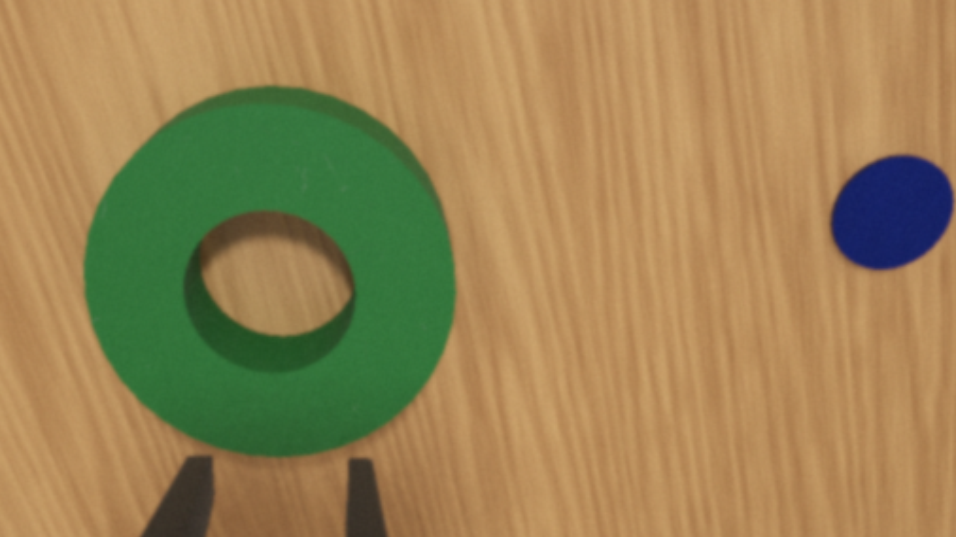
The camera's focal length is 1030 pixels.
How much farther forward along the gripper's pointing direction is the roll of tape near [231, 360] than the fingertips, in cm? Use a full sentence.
To be level with the roll of tape near [231, 360], the gripper must still advance 7.2 cm.
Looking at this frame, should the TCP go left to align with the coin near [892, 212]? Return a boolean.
False
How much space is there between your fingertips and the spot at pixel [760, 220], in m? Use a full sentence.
The distance from the fingertips to the spot at pixel [760, 220] is 0.124 m.
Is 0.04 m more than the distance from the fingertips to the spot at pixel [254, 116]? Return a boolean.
False
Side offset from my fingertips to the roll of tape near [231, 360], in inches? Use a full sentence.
The arm's lateral step to align the jaws with the roll of tape near [231, 360] is 0.6 in left.
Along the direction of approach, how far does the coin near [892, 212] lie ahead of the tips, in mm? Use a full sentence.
The approach-axis offset between the TCP and the coin near [892, 212] is 86 mm.
